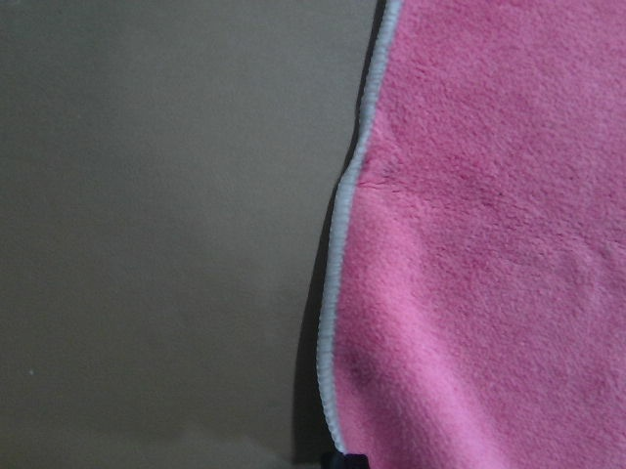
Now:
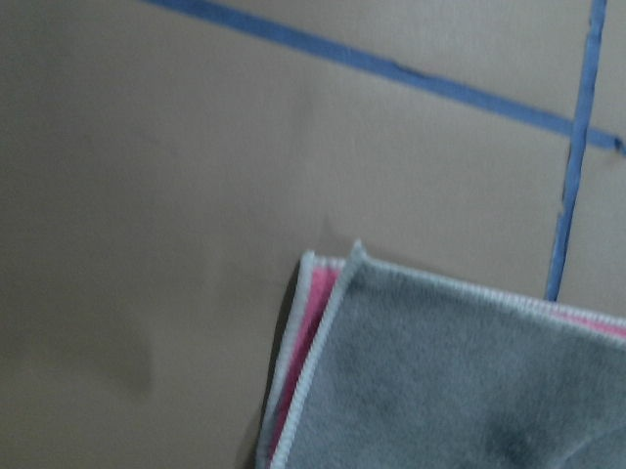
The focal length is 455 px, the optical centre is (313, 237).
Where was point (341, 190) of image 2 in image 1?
out of view
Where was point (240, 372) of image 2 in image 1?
[310, 149]
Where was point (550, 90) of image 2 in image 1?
out of view
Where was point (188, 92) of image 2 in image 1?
out of view
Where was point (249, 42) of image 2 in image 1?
out of view
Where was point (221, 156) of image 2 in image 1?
out of view
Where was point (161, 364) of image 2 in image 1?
[220, 130]
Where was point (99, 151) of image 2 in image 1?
out of view
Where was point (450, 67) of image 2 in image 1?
out of view
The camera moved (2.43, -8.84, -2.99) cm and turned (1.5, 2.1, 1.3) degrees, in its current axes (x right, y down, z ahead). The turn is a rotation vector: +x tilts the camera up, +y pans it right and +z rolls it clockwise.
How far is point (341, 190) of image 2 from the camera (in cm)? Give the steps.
Same point in image 1: out of view, so can't triangulate
Depth ≈ 21.6 cm
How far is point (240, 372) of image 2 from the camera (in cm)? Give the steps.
Same point in image 1: (310, 149)
Lens distortion: small
With the camera's turn undone = (310, 149) rotated by (-1.5, -2.1, -1.3) degrees = (292, 161)
Parallax in y = 161 - 372 = -211 px
Pixels from centre = 161 - 237 = -76 px
Depth = (focal length * move down - pixels from centre * move ahead) / parallax = (455 * (-8.84) - (-76) * (-2.99)) / (-211) = (-4022.2 - 227.24) / (-211) = -4249.44 / (-211) = 20.1 cm
